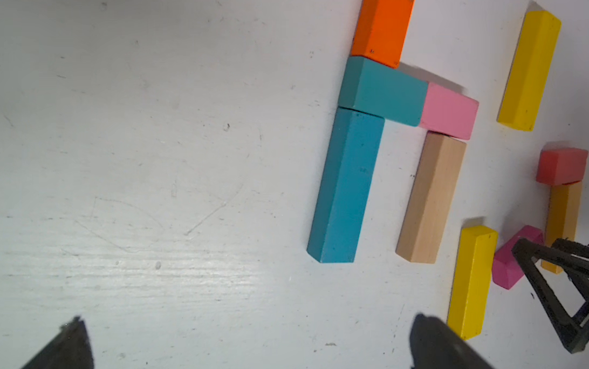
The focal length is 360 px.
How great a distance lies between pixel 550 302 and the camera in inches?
13.23

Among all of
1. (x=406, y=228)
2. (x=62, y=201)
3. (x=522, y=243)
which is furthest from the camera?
(x=522, y=243)

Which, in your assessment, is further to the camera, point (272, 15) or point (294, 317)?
point (294, 317)

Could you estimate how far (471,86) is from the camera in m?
0.291

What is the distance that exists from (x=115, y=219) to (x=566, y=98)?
41.8 cm

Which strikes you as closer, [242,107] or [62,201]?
[62,201]

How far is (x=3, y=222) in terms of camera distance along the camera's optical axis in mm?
146

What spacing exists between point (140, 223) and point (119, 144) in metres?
0.039

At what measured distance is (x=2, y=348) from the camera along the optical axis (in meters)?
0.160

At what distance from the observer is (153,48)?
0.158 meters

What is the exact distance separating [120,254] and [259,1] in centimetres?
13.9

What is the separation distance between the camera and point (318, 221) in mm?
234

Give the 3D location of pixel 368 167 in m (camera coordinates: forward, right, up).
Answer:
(0.235, 0.045, 0.011)

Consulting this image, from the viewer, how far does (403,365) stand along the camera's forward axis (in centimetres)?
33.0

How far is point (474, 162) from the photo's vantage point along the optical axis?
12.43 inches

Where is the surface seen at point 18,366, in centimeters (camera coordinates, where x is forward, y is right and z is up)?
(16.6, -12.7, -7.7)

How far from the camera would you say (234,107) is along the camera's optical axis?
7.38 inches

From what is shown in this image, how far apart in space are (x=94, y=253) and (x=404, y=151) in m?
0.205

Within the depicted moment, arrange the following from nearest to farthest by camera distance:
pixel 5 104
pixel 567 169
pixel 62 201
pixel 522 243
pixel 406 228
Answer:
1. pixel 5 104
2. pixel 62 201
3. pixel 406 228
4. pixel 522 243
5. pixel 567 169

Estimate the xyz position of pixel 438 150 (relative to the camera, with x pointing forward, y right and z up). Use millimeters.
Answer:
(271, 102, 25)

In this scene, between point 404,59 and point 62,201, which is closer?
point 62,201

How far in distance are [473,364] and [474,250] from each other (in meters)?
0.266

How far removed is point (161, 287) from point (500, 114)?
294mm
